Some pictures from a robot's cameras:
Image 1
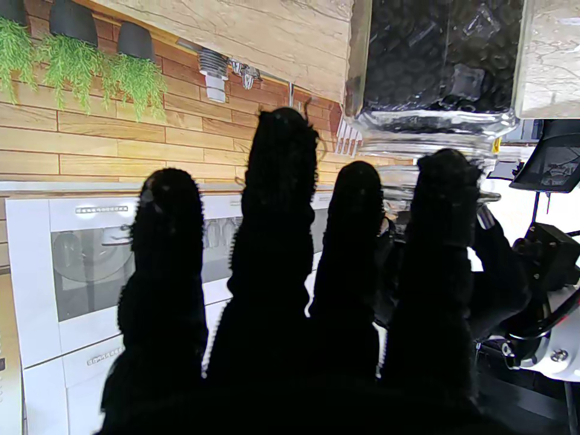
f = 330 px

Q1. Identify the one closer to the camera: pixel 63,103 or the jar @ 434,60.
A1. The jar @ 434,60

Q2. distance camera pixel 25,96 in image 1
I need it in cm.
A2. 42.2 cm

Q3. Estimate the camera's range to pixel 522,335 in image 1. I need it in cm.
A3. 22.9 cm

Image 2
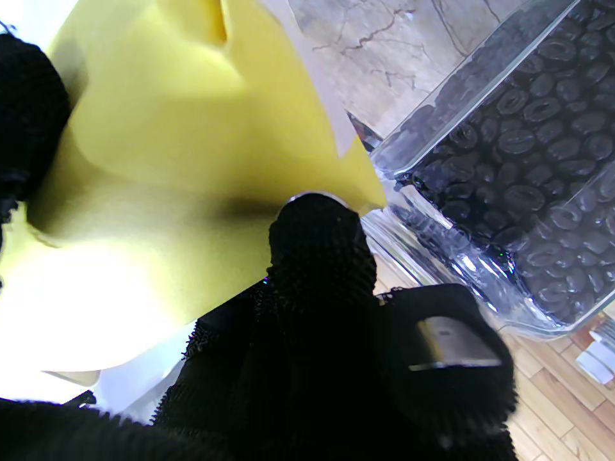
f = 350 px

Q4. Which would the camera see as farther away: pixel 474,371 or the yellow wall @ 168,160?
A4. The yellow wall @ 168,160

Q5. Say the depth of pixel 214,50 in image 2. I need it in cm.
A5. 9.0 cm

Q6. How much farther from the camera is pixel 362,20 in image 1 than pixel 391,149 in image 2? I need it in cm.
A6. 4.1 cm

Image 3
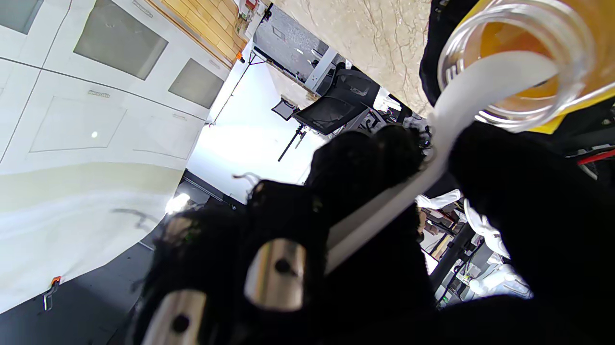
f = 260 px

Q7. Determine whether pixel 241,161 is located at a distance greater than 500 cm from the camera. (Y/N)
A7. N

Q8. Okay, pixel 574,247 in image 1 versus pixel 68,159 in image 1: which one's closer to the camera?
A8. Pixel 574,247 in image 1

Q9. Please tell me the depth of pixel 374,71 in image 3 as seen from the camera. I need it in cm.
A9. 77.0 cm

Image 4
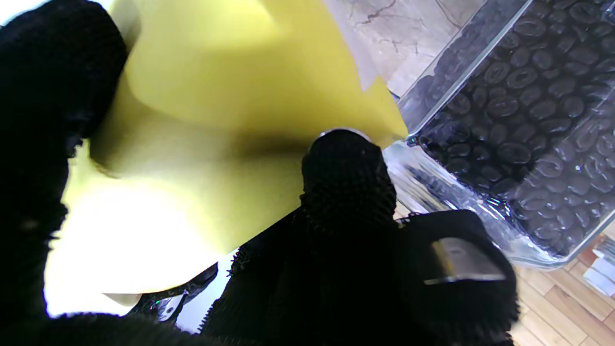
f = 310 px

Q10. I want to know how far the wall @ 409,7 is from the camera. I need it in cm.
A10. 28.0 cm

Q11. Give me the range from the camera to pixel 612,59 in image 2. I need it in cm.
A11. 12.8 cm

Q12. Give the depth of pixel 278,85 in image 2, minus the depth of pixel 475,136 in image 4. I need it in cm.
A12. -3.0 cm

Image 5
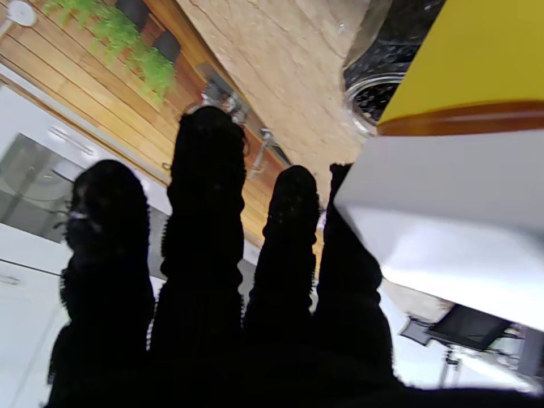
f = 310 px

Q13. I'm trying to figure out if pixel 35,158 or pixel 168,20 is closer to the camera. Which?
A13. Pixel 35,158

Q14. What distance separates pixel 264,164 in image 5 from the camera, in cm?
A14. 85.7 cm

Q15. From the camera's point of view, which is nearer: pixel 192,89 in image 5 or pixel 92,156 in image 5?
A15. Pixel 92,156 in image 5

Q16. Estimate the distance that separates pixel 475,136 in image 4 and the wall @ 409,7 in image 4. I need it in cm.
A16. 20.3 cm

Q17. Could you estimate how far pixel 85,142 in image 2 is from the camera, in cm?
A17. 9.7 cm

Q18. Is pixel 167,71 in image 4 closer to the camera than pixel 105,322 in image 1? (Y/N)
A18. Y

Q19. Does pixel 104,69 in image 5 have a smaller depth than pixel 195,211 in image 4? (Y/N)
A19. N

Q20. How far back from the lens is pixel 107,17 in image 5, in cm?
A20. 47.4 cm

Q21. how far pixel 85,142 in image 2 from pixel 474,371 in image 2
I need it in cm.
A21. 11.6 cm

